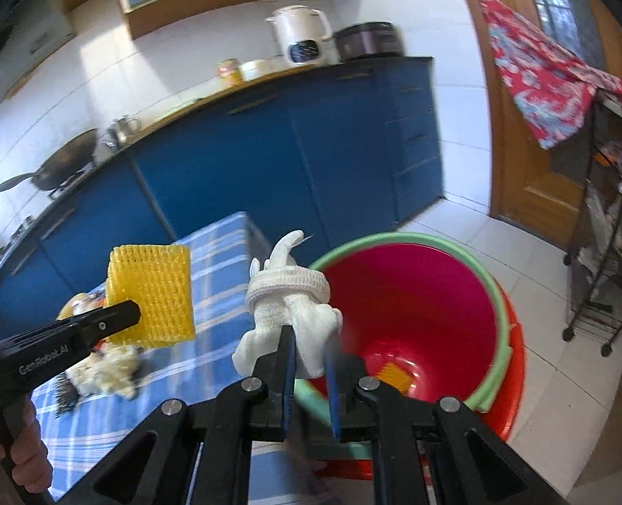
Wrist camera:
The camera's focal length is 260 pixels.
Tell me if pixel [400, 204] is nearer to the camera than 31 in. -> No.
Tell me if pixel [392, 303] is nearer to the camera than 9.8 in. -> No.
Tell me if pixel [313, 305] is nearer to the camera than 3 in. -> No.
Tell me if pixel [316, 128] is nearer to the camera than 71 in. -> Yes.
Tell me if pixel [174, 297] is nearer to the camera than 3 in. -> No.
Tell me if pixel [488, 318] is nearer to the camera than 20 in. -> Yes.
